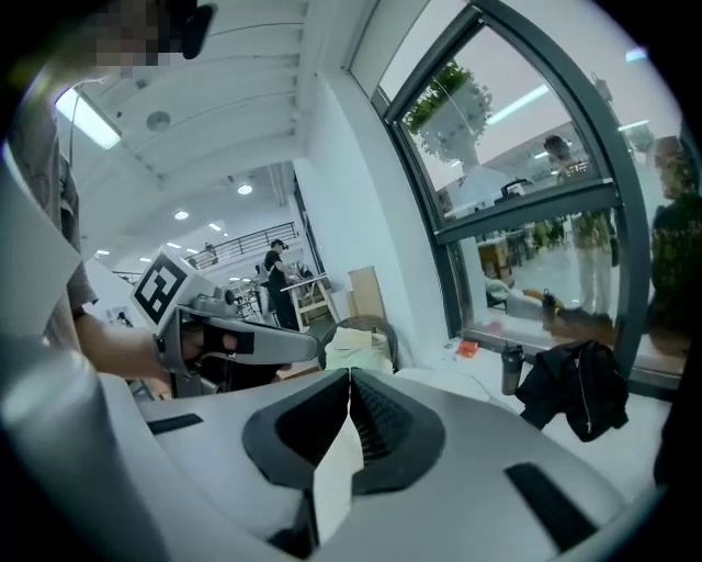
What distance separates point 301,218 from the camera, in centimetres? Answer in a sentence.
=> The camera is separated from point 301,218 by 582.7 centimetres.
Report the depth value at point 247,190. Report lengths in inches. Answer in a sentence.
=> Point 247,190 sits 185.4 inches from the camera.
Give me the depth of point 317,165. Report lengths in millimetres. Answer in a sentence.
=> In this image, the depth of point 317,165 is roughly 1544 millimetres.
